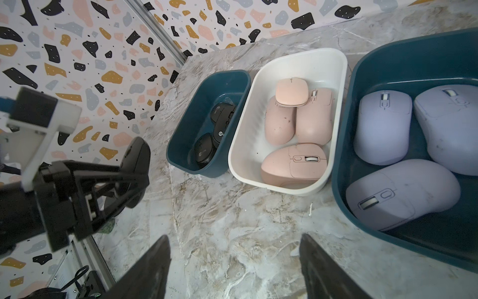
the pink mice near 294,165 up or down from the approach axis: down
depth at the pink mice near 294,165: 26 centimeters
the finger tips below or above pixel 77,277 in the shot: above
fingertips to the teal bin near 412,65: 25 centimeters right, 8 centimeters up and 20 centimeters forward
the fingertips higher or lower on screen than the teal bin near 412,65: lower
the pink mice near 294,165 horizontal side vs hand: right
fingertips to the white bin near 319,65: 33 centimeters
